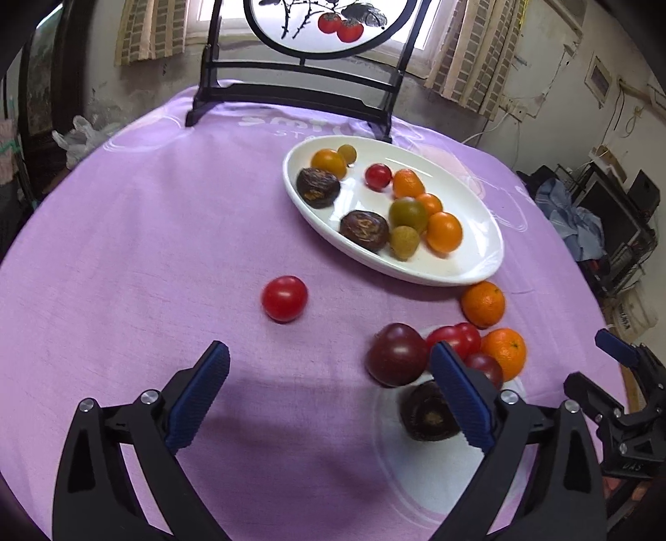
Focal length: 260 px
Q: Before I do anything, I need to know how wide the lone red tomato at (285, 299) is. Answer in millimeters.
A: 31 millimeters
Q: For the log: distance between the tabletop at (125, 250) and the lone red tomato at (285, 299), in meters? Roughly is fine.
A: 0.14 meters
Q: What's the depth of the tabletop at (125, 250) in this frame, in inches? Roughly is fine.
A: 6 inches
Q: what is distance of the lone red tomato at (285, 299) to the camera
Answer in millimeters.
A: 154 millimeters
